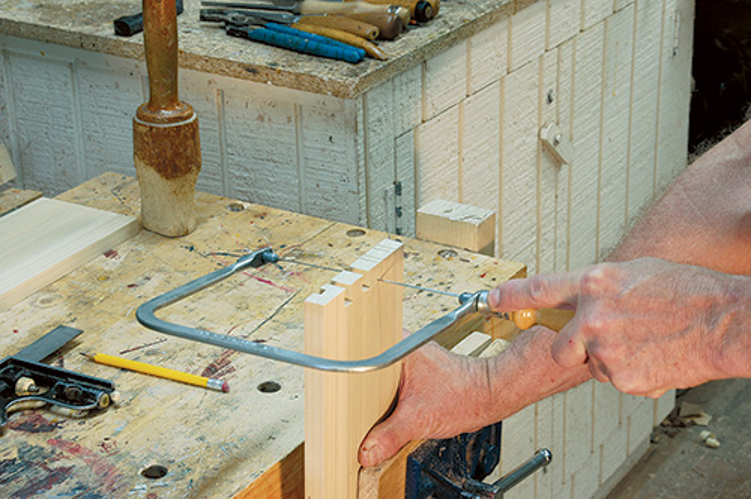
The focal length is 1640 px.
the yellow pencil at column 159, row 371 distance to camera: 1.36m
